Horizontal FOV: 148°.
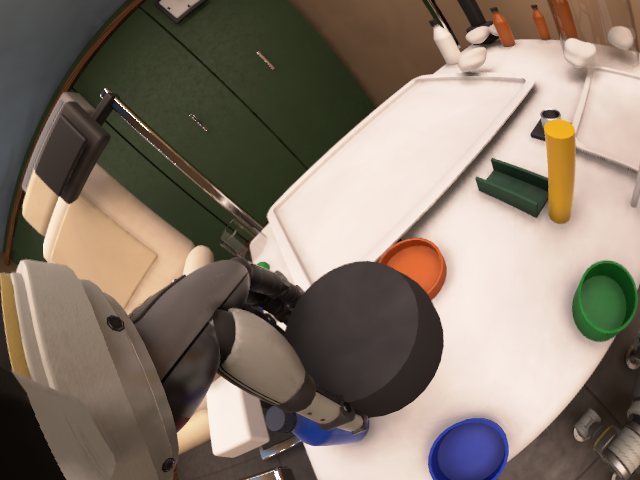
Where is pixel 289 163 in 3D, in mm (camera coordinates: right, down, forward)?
(-300, -751, 2341)

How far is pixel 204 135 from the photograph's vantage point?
6.350 ft

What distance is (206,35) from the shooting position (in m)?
1.49

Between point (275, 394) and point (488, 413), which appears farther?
point (488, 413)

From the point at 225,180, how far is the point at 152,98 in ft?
3.58

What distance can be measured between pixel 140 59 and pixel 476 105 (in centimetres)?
252.1

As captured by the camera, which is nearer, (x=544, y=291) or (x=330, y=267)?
(x=544, y=291)

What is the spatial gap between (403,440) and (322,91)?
2525mm

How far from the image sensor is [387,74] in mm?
1751

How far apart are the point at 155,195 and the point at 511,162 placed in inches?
100.77

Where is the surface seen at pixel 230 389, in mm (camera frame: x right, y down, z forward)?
(-193, 323, 443)

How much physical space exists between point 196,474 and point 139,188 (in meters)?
2.57

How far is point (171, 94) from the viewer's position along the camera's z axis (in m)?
1.65

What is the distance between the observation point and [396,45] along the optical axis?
1.34 meters

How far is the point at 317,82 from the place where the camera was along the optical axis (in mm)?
2043

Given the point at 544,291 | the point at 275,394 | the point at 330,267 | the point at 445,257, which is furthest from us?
the point at 330,267

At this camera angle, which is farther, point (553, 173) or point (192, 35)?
point (192, 35)

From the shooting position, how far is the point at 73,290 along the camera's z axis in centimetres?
2.8

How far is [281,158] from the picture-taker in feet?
7.51

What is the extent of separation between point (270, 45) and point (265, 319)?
244.2 cm

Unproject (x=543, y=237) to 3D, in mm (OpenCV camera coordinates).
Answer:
(278, -3, 219)

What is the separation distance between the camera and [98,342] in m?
0.03

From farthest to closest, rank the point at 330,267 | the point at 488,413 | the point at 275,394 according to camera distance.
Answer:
the point at 330,267, the point at 488,413, the point at 275,394
